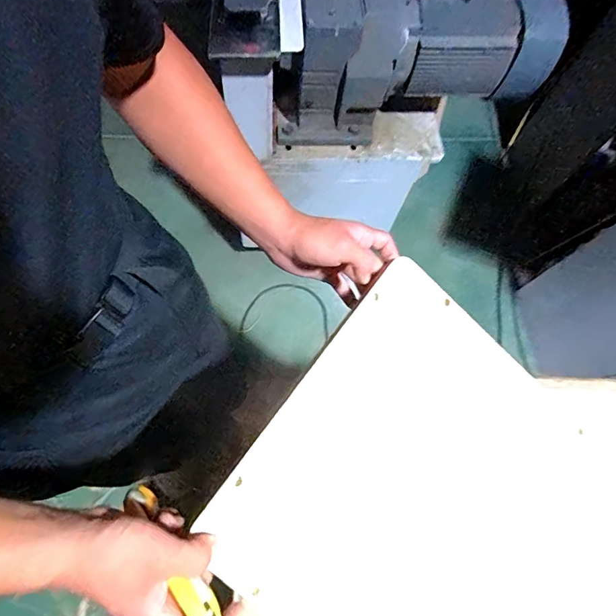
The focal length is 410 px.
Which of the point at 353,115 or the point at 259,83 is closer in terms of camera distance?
the point at 259,83

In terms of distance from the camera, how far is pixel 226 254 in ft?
5.317

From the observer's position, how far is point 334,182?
112.1 centimetres

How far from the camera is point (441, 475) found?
0.515 meters

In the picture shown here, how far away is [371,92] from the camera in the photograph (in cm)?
98.0

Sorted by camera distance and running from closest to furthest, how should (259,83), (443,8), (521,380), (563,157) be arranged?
(521,380) < (259,83) < (443,8) < (563,157)

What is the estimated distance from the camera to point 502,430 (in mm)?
503

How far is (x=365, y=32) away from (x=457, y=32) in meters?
0.210

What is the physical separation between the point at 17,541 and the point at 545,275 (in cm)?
165.1

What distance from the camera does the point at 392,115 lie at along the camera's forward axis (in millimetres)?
1099

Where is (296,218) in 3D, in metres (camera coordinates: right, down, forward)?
(-0.014, -0.095, 0.421)

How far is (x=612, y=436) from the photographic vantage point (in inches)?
20.71

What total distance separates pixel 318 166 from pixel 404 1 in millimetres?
413

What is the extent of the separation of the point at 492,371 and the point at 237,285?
1.217m

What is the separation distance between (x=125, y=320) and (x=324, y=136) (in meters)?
0.858

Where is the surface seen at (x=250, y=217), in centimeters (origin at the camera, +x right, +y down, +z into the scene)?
(-6.2, -9.7, 42.2)

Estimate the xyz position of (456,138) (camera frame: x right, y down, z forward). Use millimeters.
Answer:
(716, -840, 2010)

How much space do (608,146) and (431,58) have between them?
1.027 meters

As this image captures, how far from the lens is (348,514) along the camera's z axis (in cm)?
50.5

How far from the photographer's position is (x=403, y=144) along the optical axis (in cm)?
107.7

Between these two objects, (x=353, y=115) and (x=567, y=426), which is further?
(x=353, y=115)

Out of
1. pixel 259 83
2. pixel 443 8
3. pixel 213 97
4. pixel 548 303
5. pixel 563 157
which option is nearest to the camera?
pixel 213 97

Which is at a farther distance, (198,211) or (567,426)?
(198,211)
